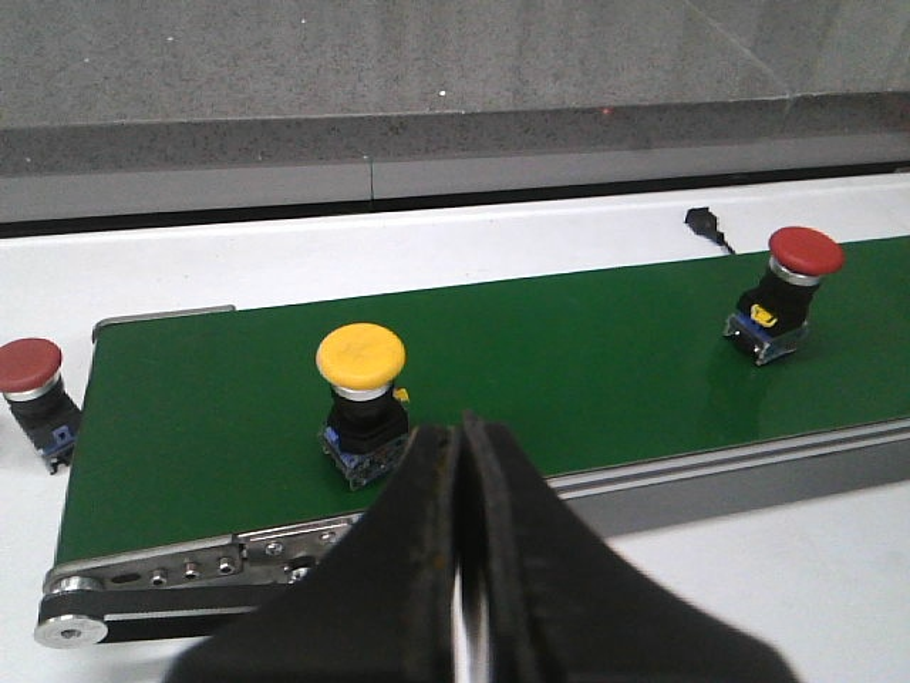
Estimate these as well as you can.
- In terms of the image's left and right, which way does the yellow button at (361, 356) go to reach the red button at (804, 249)?
- right
- Is the yellow button at (361, 356) thinner than 2 cm in width?
- no
- To get the yellow button at (361, 356) to the red button at (804, 249), which way does it have to go in the frame: down or up?
- up
